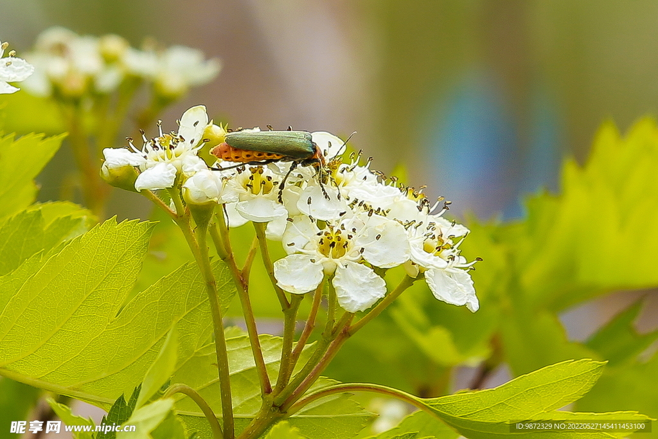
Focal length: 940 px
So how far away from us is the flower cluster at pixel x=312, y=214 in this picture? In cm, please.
10.7

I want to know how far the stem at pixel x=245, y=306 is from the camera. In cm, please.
10.6

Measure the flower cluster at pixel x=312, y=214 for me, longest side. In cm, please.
4.5

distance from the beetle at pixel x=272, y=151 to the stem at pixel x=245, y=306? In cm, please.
1.8

